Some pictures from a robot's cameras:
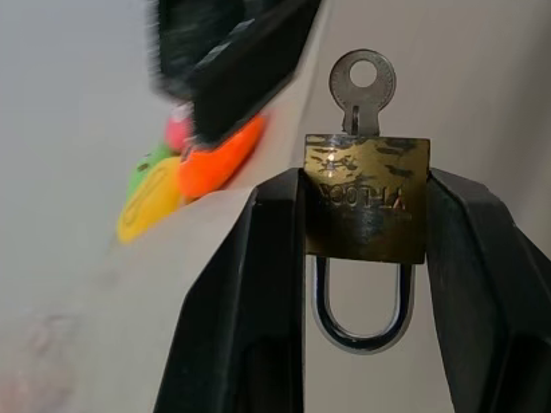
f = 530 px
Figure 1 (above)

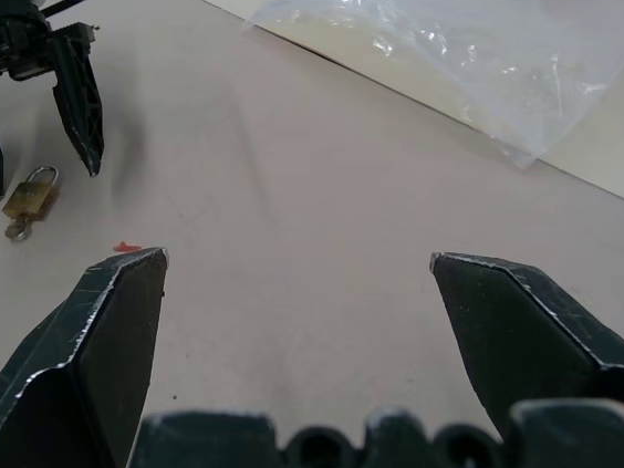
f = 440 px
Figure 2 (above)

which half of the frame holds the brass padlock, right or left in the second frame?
left
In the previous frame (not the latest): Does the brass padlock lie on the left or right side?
right
